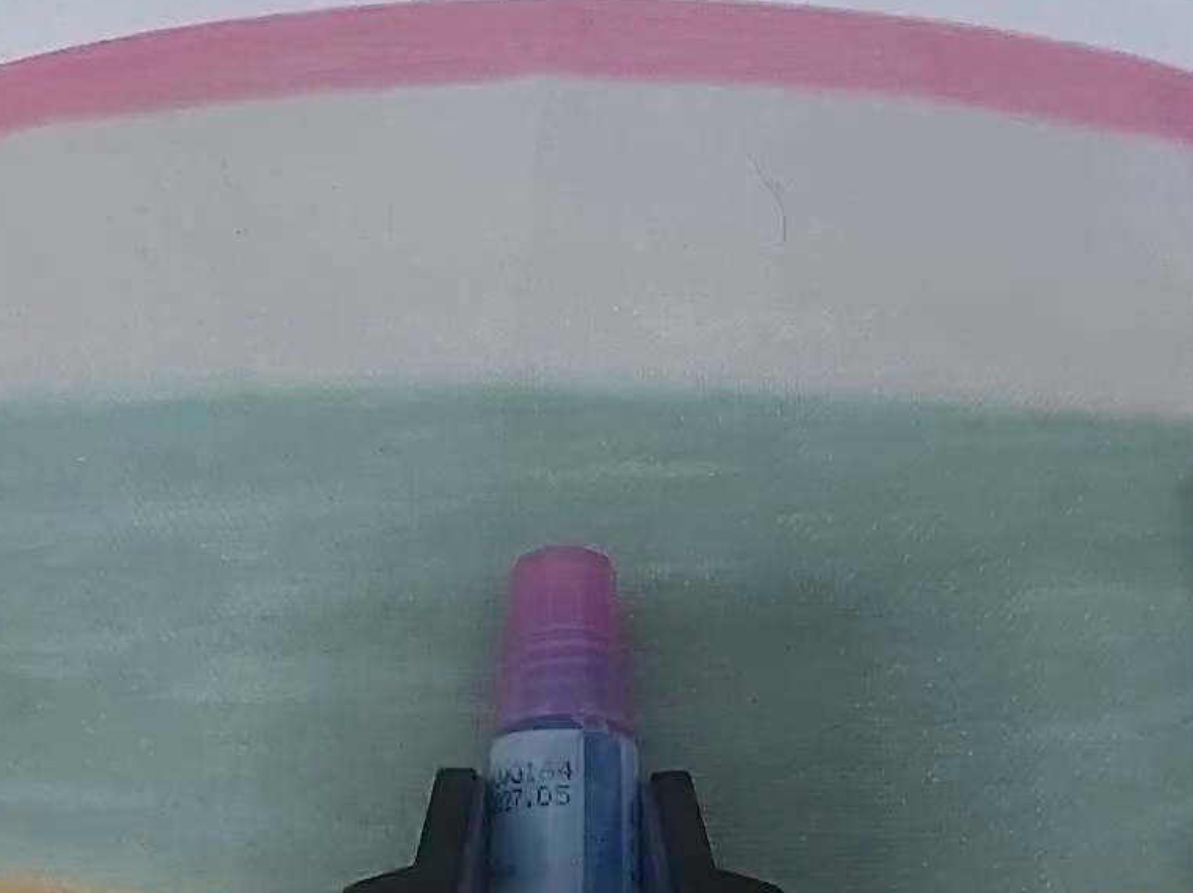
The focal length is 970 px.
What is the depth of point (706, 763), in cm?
12.9
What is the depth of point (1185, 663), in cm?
13.0
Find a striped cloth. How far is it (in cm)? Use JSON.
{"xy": [66, 467], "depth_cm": 15.3}
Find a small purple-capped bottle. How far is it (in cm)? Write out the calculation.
Location: (562, 757)
Edge pixels: (489, 759), (637, 759)
Size in the image = 637 - 489 = 148 px
Physical size ≈ 1.7 cm
Distance from the camera = focal length × physical size / size in the image = 970 × 1.7 / 148 = 11.1 cm
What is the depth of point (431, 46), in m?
0.19
